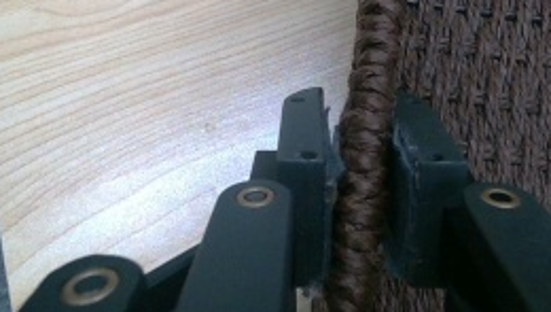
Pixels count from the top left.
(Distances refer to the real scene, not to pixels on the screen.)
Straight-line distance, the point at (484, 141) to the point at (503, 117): 0.6 in.
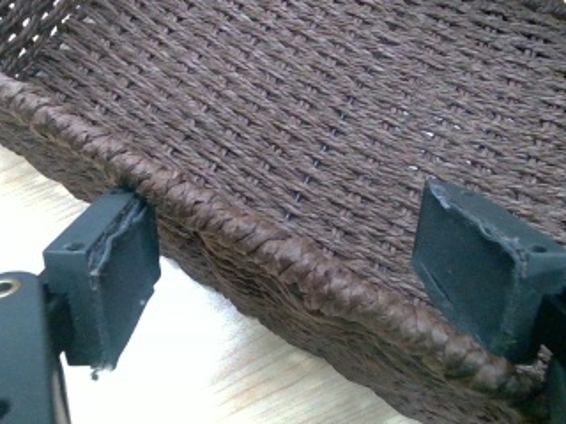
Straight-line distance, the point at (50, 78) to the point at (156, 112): 2.8 in.
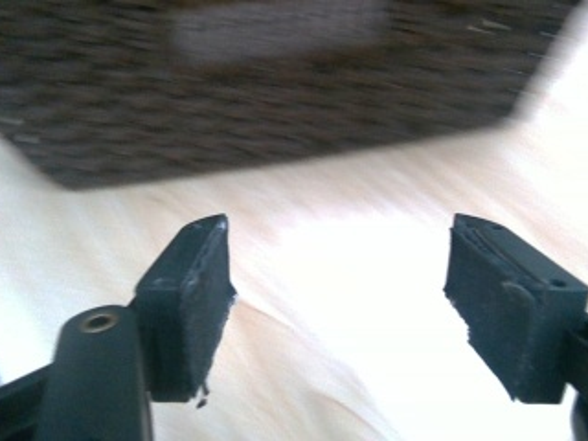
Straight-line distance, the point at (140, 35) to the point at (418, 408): 7.1 in.
